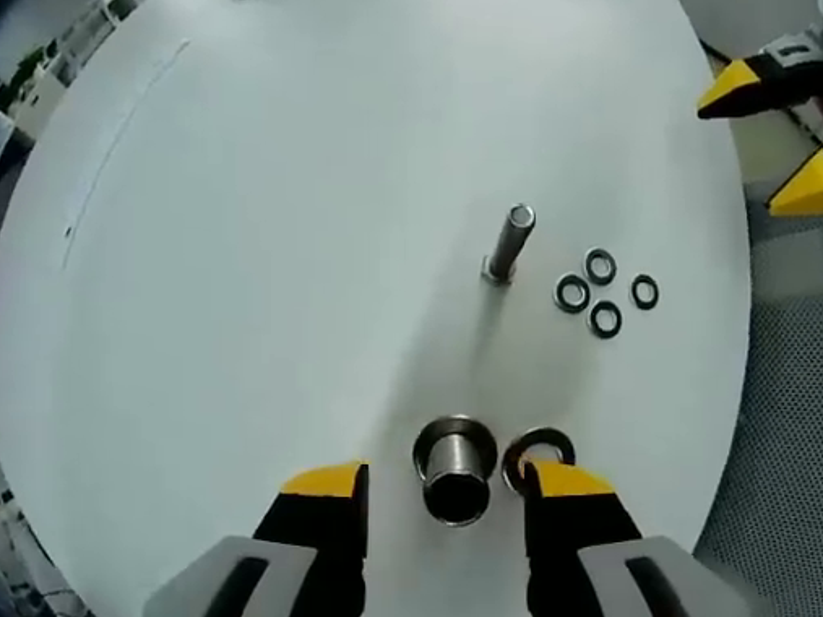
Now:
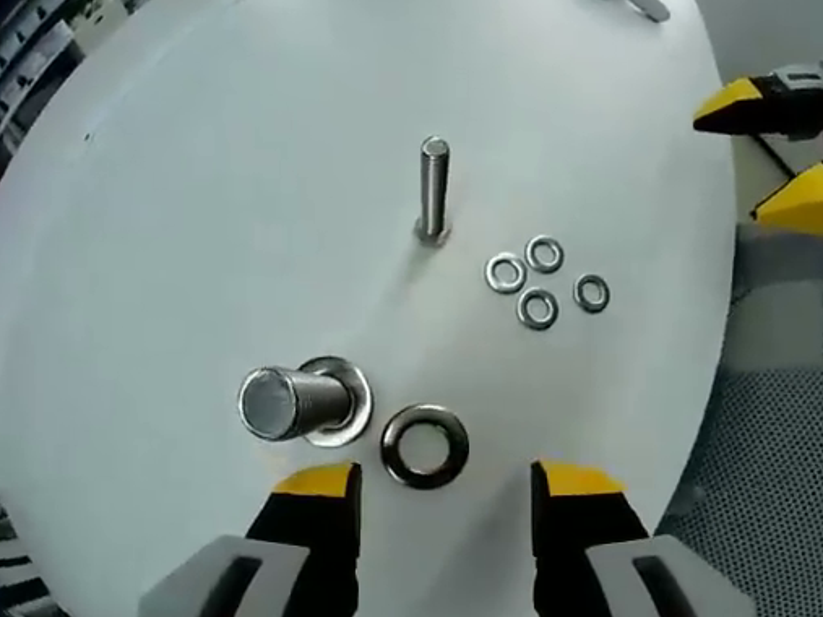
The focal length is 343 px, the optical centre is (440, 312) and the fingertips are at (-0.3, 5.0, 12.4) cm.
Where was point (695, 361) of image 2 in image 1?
[731, 329]
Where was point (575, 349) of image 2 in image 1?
[641, 348]
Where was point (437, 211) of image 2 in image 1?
[511, 259]
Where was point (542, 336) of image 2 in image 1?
[614, 343]
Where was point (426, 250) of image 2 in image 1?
[498, 290]
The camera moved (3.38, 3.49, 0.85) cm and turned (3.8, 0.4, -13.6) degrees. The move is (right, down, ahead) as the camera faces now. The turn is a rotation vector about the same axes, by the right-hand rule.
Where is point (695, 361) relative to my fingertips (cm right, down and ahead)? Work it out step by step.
In image 1: (731, 329)
Lens distortion: too large to triangulate
Estimated depth: about 14.8 cm
Right of the camera: about 13.9 cm
Down from the camera: about 2.6 cm
From the fingertips = (right, down, depth) - fingertips = (13.9, 2.6, 14.8) - (-0.3, 5.0, 12.4) = (14.2, -2.4, 2.4) cm
Would closing now pinch that exact spot? no
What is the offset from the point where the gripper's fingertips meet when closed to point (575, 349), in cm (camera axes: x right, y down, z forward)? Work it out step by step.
In image 1: (641, 348)
Lens distortion: too large to triangulate
Estimated depth: about 14.8 cm
Right of the camera: about 6.2 cm
Down from the camera: about 1.7 cm
From the fingertips = (right, down, depth) - fingertips = (6.2, 1.7, 14.8) - (-0.3, 5.0, 12.4) = (6.5, -3.3, 2.4) cm
Would closing now pinch that exact spot? no
